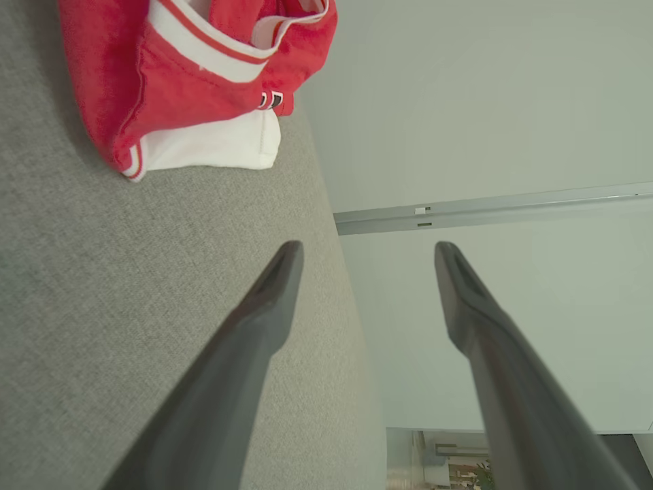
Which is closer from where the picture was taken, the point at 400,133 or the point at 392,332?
the point at 400,133

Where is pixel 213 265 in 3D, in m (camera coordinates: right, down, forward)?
(-0.068, 0.012, 0.209)

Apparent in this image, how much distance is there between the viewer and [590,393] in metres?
0.988

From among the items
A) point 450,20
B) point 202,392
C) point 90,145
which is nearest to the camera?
point 202,392

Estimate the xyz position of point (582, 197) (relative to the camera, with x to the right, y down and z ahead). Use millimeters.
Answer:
(561, -105, 668)

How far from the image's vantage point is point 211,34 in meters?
0.143

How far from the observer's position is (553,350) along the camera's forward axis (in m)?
0.932

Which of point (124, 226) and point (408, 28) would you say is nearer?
point (124, 226)

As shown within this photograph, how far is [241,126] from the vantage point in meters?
0.224

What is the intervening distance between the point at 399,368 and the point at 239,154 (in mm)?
1064

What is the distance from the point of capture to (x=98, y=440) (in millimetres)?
145

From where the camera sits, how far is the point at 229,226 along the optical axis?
22.6 centimetres

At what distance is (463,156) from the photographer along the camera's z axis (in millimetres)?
675

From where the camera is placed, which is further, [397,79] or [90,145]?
[397,79]

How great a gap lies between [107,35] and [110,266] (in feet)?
0.302

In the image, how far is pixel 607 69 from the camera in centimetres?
52.5

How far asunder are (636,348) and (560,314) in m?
0.269

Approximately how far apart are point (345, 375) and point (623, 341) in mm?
935

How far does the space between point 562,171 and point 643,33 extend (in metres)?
0.267

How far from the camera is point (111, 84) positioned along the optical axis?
0.129 meters

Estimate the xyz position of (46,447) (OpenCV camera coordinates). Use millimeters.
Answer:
(-104, 75, 128)

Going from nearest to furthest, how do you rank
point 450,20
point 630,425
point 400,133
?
point 450,20 → point 400,133 → point 630,425

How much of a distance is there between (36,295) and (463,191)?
73.7 cm
